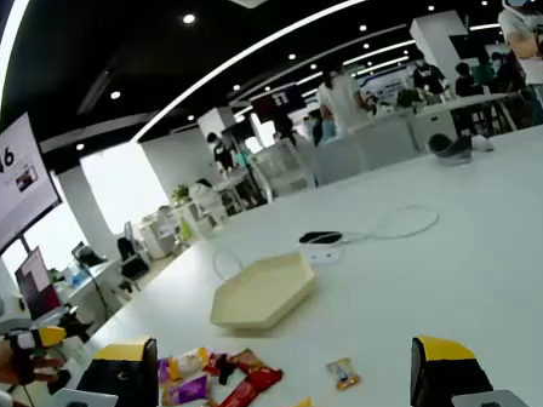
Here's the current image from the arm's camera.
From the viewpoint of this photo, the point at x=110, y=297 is 2.0 m away.
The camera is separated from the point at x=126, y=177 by 4.7 m.
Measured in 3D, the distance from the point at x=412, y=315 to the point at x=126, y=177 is 5.5 m.
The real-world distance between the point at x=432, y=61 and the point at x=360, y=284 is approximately 5.5 m.
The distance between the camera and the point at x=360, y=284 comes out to 0.4 m.
